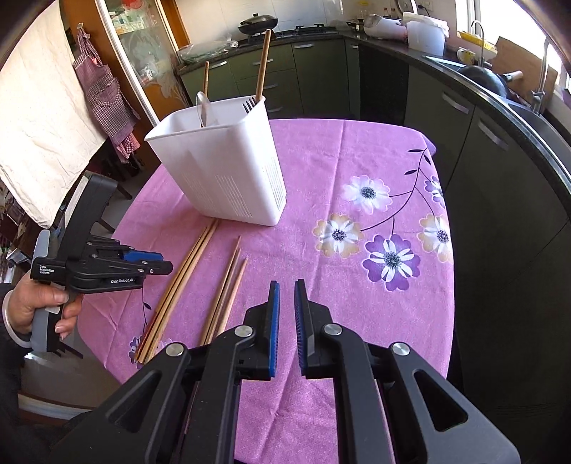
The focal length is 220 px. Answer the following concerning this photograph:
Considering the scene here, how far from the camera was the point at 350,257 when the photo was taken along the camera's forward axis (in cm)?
24.8

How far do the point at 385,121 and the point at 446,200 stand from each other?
0.650 m

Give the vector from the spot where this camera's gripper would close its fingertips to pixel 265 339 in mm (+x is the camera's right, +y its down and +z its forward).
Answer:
(-8, 1, -55)

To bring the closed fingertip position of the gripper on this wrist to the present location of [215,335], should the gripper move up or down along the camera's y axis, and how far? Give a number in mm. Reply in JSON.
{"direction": "down", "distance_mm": 76}

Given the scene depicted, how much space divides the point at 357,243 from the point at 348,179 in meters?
0.112

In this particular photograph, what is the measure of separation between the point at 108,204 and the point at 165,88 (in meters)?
1.407

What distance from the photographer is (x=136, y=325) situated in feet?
0.811

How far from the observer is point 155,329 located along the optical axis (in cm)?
23.6

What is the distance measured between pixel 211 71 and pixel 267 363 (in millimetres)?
1818

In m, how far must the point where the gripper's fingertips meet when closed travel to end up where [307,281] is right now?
0.118

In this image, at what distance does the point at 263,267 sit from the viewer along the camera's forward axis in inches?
10.36

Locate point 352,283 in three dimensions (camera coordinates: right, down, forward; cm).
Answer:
(7.6, 5.3, 23.0)

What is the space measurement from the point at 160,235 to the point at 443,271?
419 millimetres

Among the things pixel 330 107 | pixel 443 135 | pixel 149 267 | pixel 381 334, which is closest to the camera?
pixel 381 334

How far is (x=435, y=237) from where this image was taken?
0.235m

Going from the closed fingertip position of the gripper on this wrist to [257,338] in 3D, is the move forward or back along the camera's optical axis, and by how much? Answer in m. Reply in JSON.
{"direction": "back", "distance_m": 0.054}

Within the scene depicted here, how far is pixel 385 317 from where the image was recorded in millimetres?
202

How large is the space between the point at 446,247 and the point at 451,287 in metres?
0.054

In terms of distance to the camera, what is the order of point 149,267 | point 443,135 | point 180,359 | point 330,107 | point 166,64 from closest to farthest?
point 180,359 < point 149,267 < point 443,135 < point 166,64 < point 330,107

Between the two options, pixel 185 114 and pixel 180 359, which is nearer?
pixel 180 359

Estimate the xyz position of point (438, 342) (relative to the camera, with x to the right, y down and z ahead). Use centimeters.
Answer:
(16.5, 11.3, 17.1)

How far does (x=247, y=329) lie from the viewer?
0.250 feet

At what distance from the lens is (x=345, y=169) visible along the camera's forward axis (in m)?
0.328

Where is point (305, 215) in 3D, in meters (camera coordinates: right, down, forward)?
(0.030, -0.027, 0.293)

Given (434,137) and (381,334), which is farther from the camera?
(434,137)

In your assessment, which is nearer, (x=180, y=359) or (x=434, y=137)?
(x=180, y=359)

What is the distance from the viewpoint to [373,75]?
93.7 cm
